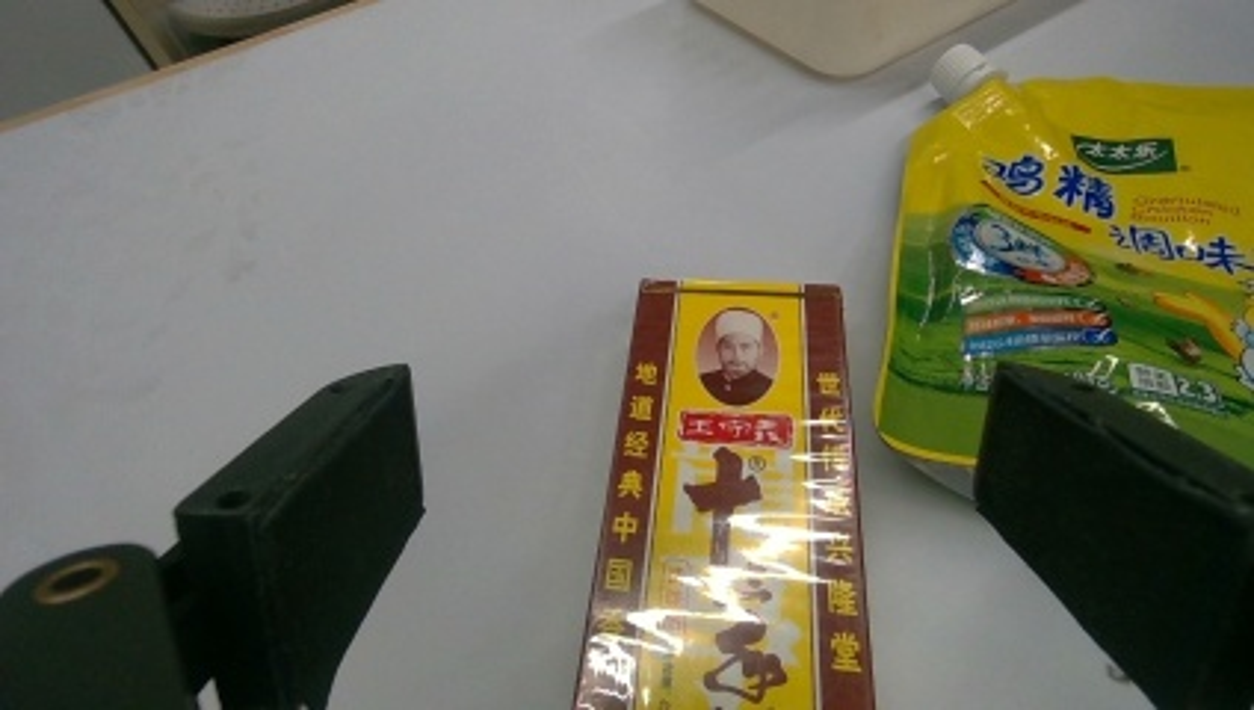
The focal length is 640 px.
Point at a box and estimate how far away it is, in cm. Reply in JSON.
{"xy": [729, 590], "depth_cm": 13.6}
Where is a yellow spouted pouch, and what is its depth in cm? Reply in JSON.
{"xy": [1072, 258], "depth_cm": 19.0}
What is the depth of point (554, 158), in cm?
27.0
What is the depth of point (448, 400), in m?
0.200
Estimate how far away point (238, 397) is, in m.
0.207
